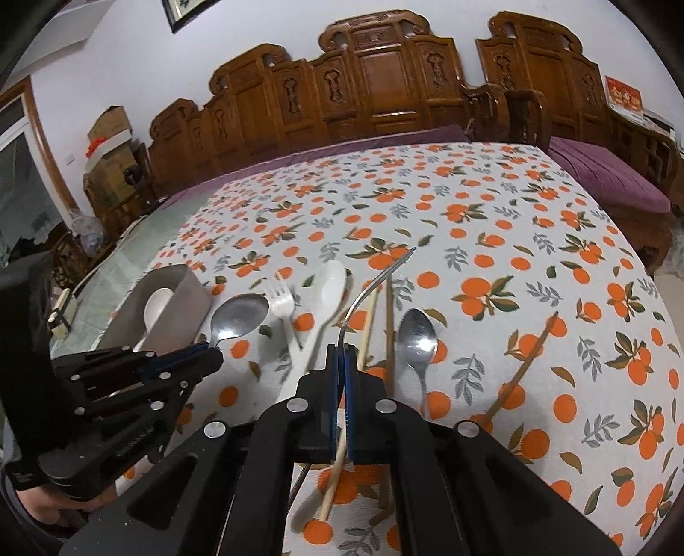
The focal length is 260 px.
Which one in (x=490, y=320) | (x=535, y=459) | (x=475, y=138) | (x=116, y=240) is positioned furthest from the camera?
(x=116, y=240)

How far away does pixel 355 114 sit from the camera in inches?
40.29

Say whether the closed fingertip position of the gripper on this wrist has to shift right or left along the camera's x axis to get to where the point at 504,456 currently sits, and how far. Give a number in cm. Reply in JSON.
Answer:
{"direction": "right", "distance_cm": 4.3}

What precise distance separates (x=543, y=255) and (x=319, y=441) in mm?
270

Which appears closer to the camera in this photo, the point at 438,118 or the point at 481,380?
the point at 481,380

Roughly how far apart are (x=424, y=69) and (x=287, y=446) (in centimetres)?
130.5

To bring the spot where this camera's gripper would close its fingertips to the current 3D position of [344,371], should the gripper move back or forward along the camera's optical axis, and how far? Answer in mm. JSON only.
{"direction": "back", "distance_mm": 22}

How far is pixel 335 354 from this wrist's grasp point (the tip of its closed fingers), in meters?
0.017

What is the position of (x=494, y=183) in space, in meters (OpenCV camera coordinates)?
(0.233, -0.160, 0.327)

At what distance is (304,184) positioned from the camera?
48.4 cm

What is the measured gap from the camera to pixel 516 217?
0.262 metres

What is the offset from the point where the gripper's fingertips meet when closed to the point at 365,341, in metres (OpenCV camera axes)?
(0.018, 0.004, 0.072)

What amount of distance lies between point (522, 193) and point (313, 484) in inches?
16.35

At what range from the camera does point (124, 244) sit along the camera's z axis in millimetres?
713

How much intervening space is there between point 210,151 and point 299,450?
5.705 ft

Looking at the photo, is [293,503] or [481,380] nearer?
[293,503]

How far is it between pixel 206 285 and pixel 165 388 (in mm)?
236

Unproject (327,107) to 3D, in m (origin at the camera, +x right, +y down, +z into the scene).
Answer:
(-0.061, -0.860, 1.037)

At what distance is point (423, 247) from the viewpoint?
265mm

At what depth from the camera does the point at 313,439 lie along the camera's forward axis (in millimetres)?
71

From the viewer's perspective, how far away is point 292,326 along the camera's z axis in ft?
0.773

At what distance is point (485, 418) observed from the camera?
136mm

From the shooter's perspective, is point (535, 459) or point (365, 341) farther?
point (365, 341)

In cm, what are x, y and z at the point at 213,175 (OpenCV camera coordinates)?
(-80.5, -71.8, 141.6)

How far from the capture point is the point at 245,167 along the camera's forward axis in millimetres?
1335

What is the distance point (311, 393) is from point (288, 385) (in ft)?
0.372

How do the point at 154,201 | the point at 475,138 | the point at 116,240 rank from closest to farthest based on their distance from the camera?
the point at 475,138 → the point at 116,240 → the point at 154,201
